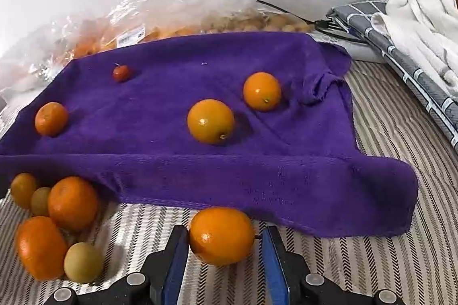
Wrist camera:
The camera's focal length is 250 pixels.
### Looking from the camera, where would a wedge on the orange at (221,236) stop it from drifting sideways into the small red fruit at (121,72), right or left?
Left.

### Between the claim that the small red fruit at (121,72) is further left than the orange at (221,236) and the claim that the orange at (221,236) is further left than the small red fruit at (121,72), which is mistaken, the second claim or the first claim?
The second claim.

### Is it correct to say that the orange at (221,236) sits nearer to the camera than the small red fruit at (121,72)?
Yes.

